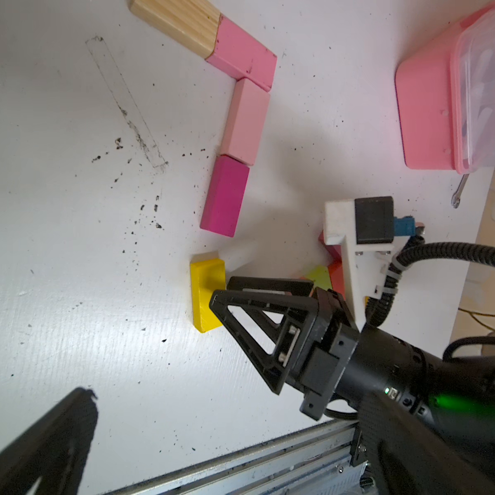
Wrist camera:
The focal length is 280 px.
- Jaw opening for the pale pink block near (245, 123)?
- Roughly 3.3 cm.
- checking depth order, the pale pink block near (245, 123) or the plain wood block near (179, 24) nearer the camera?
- The plain wood block.
